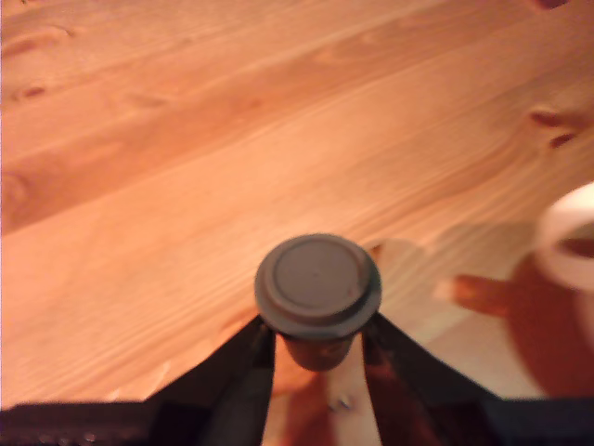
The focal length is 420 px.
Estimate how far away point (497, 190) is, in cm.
20.9
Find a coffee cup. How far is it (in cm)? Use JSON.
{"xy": [570, 242], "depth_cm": 19.2}
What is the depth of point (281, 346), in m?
0.17
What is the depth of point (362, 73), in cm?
25.8
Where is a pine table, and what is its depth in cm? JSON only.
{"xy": [186, 186], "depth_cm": 21.0}
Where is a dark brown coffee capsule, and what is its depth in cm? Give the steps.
Position in the image: (316, 287)
Opposite edges: (254, 287), (380, 287)
Apparent size = 380 - 254 = 126 px
Actual size ≈ 3.7 cm
Distance from the camera = focal length × actual size / apparent size = 420 × 3.7 / 126 = 12.3 cm
